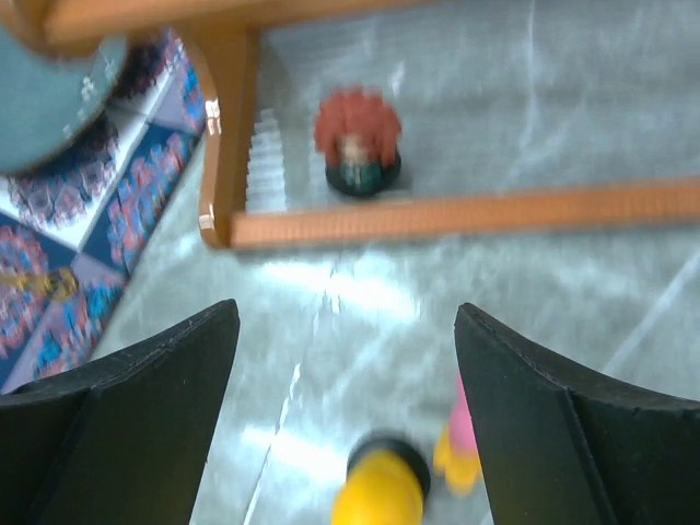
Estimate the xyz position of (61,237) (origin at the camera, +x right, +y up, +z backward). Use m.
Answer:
(-0.232, 0.018, -0.333)

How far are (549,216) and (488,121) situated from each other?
0.082m

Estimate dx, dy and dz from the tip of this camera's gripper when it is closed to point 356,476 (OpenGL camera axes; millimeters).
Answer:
(4, -82, -51)

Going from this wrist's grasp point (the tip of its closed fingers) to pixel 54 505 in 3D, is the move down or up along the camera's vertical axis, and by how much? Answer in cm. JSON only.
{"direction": "down", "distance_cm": 2.0}

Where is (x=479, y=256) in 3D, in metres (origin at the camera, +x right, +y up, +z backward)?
(0.072, 0.002, -0.256)

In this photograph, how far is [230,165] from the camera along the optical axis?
27.9 cm

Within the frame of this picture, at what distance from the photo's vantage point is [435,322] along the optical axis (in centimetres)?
25.2

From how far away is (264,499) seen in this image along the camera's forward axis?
0.250 m

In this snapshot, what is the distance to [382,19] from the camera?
31.2 cm

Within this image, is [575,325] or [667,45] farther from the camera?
[667,45]

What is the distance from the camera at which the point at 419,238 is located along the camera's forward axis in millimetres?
267

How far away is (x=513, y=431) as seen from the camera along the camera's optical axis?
0.300 ft

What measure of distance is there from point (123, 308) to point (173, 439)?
0.241m

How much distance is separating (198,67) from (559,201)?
0.226m

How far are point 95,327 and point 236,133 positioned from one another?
169mm

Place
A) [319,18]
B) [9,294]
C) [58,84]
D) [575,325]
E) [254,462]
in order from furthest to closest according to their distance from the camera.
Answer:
1. [58,84]
2. [9,294]
3. [319,18]
4. [254,462]
5. [575,325]

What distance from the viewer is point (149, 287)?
0.305 m

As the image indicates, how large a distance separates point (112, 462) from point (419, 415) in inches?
7.49

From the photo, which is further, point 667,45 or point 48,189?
point 48,189

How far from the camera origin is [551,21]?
28.1 cm

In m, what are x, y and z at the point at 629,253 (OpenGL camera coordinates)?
(0.151, 0.004, -0.237)

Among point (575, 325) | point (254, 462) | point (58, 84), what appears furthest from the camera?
point (58, 84)

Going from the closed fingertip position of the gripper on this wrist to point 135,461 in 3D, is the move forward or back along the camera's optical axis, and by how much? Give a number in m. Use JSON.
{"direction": "back", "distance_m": 0.065}

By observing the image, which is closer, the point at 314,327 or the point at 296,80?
the point at 314,327

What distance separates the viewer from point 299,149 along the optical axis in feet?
0.992

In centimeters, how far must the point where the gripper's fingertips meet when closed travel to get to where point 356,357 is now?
11.6

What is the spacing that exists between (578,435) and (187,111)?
13.59 inches
